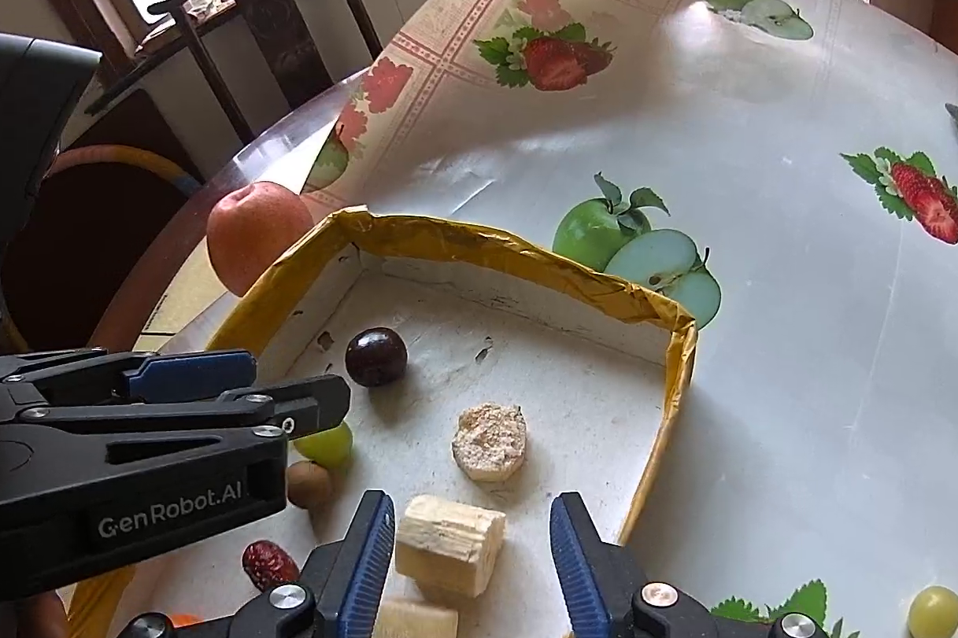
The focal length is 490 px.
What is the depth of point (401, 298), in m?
0.248
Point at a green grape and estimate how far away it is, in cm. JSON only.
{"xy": [327, 447], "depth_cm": 19.9}
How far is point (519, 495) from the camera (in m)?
0.186
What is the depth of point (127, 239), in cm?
102.5
